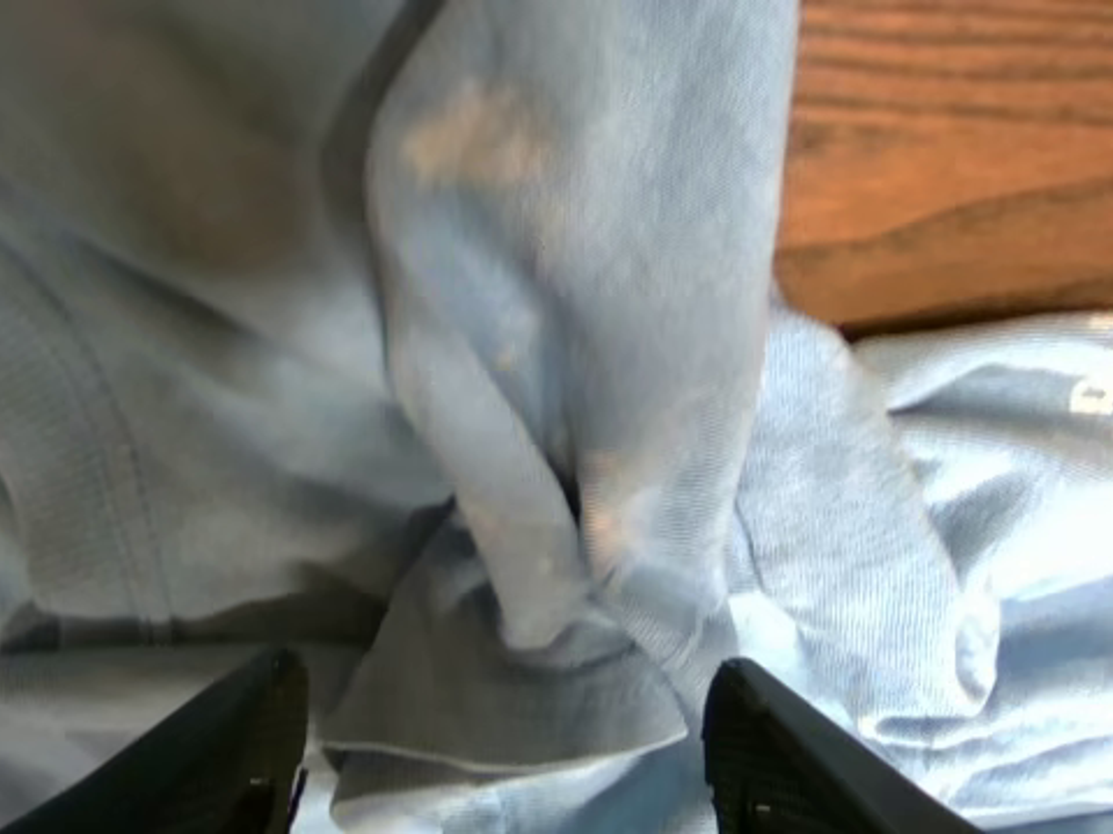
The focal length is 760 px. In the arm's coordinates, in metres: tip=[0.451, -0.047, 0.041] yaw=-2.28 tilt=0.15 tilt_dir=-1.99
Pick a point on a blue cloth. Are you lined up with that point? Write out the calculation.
Blue cloth: pixel (274, 325)
Spot straight below the gripper: (482, 565)
Error right in the picture ≈ -0.031 m
Error up in the picture ≈ 0.034 m
Picture right, in the arm's axes = (cos(yaw), sin(yaw)) = (cos(-2.28), sin(-2.28)) = (-0.651, -0.759)
Picture up, in the arm's axes = (-sin(yaw), cos(yaw)) = (0.759, -0.651)
Move = error right × picture right + error up × picture up = -0.031 × (-0.651, -0.759) + 0.034 × (0.759, -0.651) = (0.046, 0.001) m
Goal = tip + move = (0.451, -0.047) + (0.046, 0.001) = (0.497, -0.046) m
Distance to move = √(0.046² + 0.001²) = 0.046 m
Lined up (within 0.02 m)? 0.046 ≥ 0.02, so no
